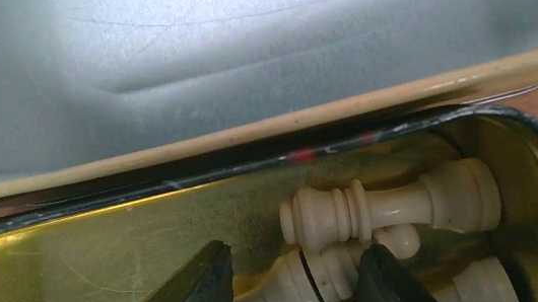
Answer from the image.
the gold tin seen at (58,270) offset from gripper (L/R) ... left: 0.07 meters
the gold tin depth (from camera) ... 0.12 meters
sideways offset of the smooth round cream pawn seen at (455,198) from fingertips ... right: 0.03 meters
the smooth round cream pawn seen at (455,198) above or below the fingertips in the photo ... above
